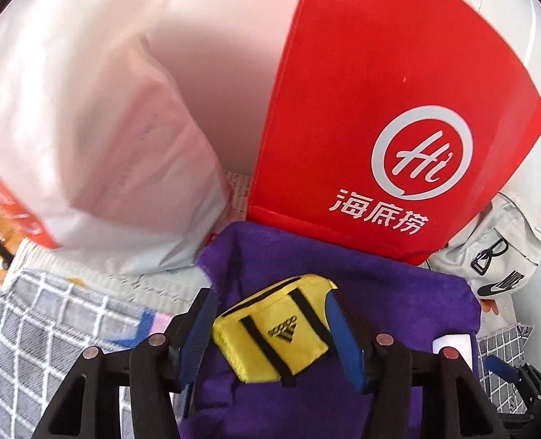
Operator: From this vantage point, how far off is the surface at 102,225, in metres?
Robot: 0.105 m
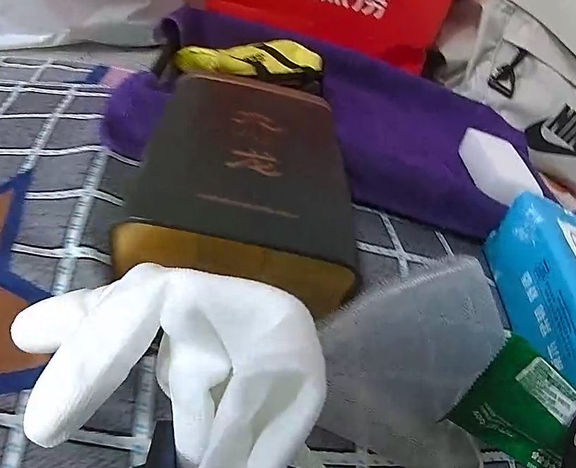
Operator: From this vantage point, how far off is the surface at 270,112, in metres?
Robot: 0.186 m
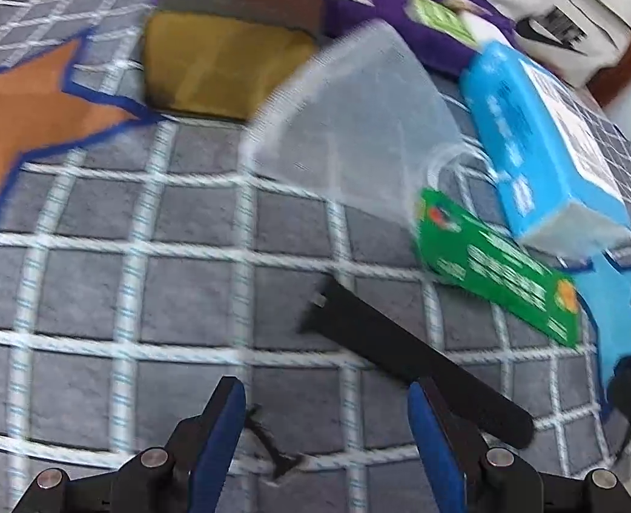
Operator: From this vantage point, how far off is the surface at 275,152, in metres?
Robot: 0.165 m
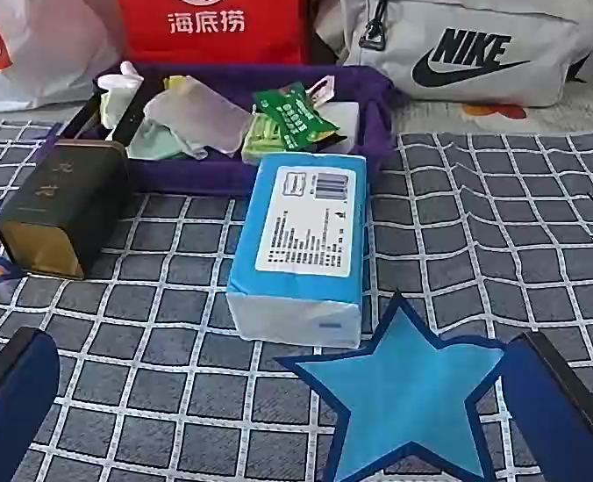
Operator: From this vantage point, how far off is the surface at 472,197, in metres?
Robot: 0.487 m
